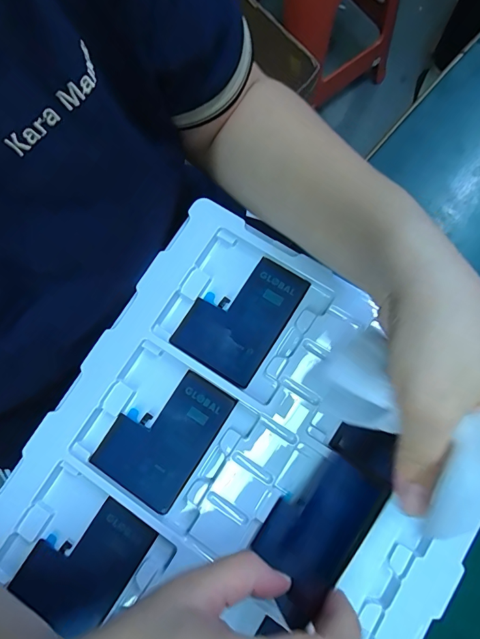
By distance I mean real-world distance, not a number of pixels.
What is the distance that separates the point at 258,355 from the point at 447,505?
14.8 cm

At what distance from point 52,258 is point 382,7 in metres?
1.198

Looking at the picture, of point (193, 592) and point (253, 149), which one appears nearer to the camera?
point (193, 592)

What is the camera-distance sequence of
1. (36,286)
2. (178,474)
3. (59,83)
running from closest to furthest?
(59,83)
(36,286)
(178,474)

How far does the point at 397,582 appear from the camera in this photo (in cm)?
24.4

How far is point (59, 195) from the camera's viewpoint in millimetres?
211

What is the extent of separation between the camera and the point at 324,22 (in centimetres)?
77.1

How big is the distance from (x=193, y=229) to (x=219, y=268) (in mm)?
36

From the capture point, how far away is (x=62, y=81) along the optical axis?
0.177m

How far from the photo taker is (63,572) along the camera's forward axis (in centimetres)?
25.9

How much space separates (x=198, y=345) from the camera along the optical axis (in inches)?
11.22

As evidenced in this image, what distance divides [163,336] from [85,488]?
0.391ft

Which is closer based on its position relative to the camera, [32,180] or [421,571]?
[32,180]

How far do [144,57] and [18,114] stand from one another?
0.073m

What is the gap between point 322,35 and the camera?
78.4 cm

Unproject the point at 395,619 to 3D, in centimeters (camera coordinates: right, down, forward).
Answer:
(9.4, 18.3, 23.8)

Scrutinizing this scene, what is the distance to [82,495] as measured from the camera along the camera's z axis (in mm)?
274

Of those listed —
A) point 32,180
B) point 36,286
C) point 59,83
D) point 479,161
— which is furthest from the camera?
point 479,161

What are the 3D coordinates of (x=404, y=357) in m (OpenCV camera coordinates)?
(0.074, 0.017, 0.175)

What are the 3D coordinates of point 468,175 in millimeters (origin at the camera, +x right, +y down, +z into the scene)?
(197, -124, 337)

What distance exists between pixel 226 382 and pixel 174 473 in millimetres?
72

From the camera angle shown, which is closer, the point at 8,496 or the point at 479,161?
the point at 8,496

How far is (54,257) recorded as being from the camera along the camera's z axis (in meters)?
0.229
